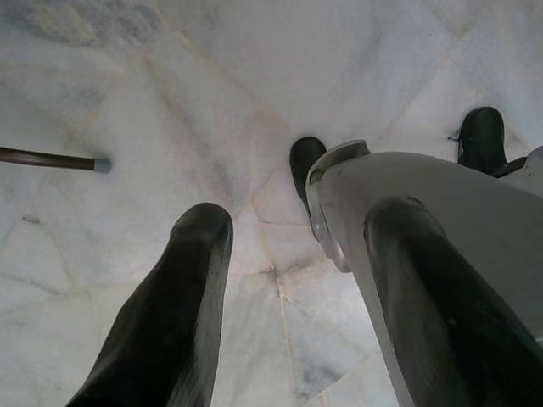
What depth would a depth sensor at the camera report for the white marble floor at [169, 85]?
55.6 centimeters.
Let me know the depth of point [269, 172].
58.9 centimeters.
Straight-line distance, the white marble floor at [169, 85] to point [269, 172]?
21.9 centimeters.
